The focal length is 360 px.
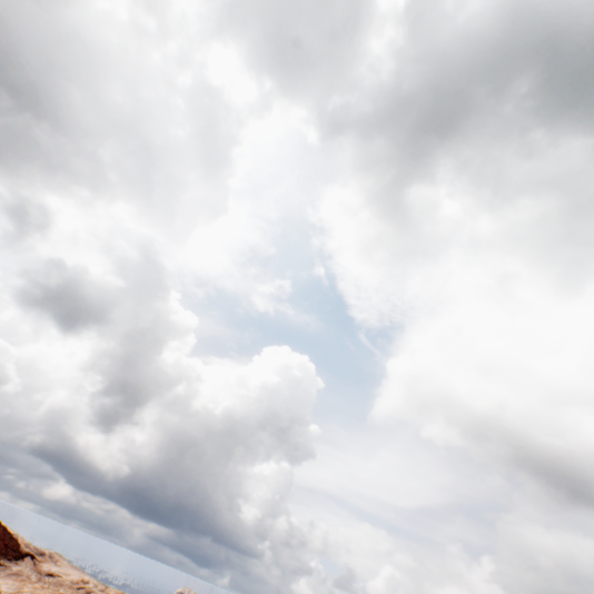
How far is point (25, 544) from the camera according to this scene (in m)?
70.6

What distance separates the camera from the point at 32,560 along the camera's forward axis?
230 feet

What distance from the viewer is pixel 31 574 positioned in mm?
55215

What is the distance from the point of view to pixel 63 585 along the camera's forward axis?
5706 centimetres

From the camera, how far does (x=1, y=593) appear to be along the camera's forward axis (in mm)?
45531
